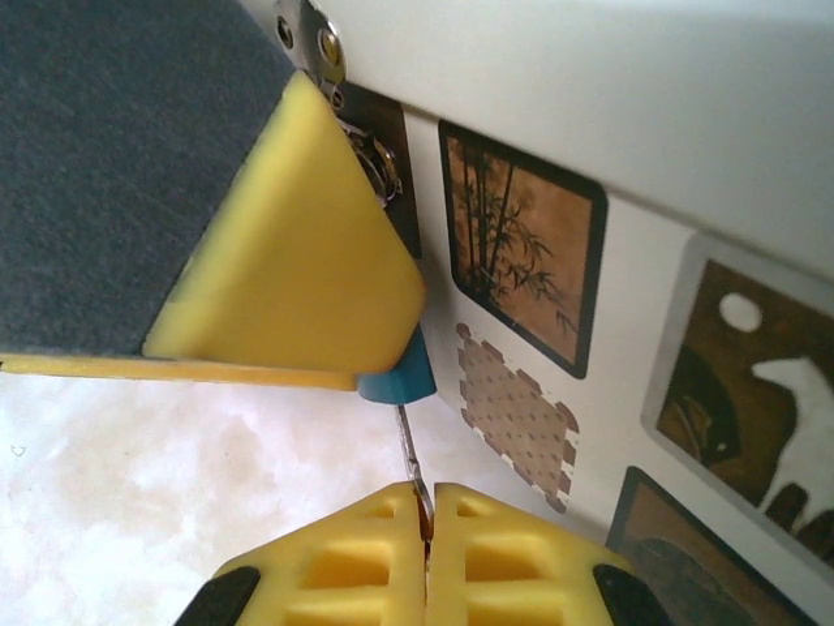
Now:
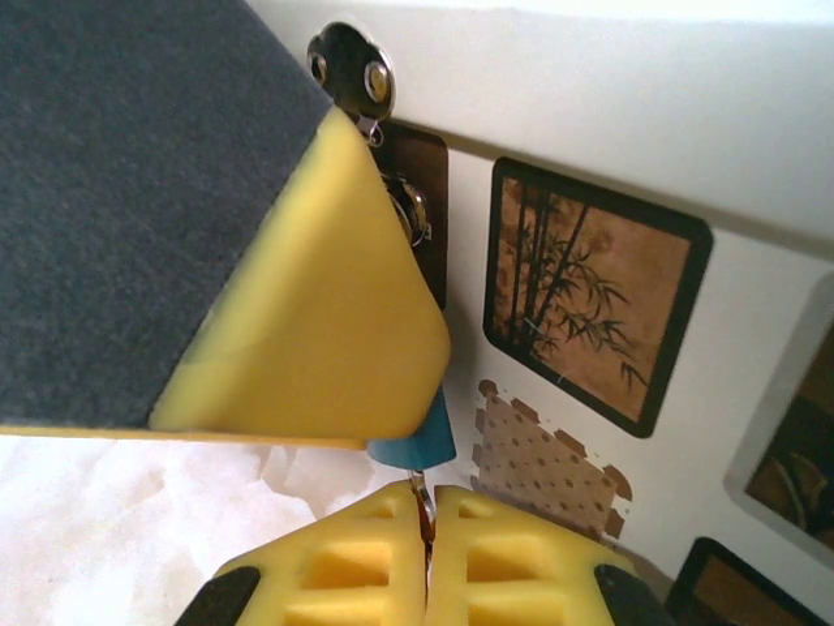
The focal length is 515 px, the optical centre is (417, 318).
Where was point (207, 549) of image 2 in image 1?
[258, 416]
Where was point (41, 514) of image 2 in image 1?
[107, 405]
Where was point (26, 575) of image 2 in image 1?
[105, 451]
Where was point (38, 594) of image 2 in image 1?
[118, 463]
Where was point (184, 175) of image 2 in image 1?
moved
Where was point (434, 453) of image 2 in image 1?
moved
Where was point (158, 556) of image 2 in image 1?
[215, 425]
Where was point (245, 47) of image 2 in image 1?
moved
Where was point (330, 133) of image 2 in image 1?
moved
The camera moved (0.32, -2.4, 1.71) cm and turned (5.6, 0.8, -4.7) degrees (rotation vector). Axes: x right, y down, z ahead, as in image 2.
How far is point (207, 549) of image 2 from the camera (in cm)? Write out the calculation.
In image 1: (258, 416)
Lens distortion: small
Corrected for the turn = (258, 416) rotated by (-5.6, -0.8, 4.7) degrees = (237, 456)
Parallax in y = 456 - 549 = -93 px
Pixels from centre = 456 - 318 = 138 px
Depth = (focal length * move down - pixels from centre * move ahead) / parallax = (515 * (-2.4) - 138 * 1.71) / (-93) = (-1236 - 235.98) / (-93) = -1471.98 / (-93) = 15.8 cm
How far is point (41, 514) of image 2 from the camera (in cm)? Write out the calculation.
In image 1: (107, 405)
Lens distortion: small
Corrected for the turn = (107, 405) rotated by (-5.6, -0.8, 4.7) degrees = (83, 432)
Parallax in y = 432 - 514 = -82 px
Pixels from centre = 432 - 318 = 114 px
Depth = (focal length * move down - pixels from centre * move ahead) / parallax = (515 * (-2.4) - 114 * 1.71) / (-82) = (-1236 - 194.94) / (-82) = -1430.94 / (-82) = 17.5 cm
